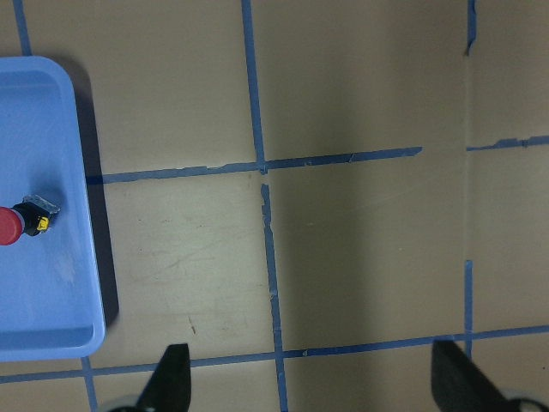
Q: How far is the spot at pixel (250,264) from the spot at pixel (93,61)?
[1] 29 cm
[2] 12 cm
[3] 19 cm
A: 1
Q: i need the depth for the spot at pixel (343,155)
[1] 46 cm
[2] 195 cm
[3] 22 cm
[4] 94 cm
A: 1
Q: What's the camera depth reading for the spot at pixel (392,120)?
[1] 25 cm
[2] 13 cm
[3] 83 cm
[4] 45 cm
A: 4
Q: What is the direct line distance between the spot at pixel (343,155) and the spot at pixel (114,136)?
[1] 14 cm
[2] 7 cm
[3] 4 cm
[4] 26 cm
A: 4
